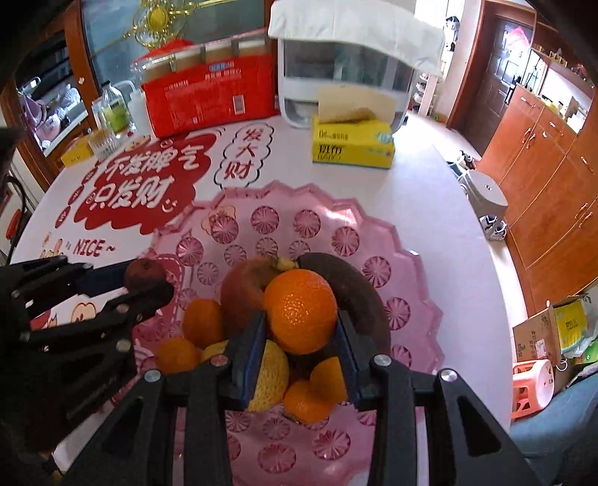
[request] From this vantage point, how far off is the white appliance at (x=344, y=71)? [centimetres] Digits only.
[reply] 29.7
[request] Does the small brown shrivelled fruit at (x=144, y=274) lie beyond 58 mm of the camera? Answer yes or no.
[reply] Yes.
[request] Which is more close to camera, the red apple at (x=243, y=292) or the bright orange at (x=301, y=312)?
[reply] bright orange
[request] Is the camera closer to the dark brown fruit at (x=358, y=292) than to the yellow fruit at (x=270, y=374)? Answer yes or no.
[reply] No.
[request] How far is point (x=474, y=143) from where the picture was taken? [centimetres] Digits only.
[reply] 185.6
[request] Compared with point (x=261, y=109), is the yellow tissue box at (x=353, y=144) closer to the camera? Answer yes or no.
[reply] Yes.
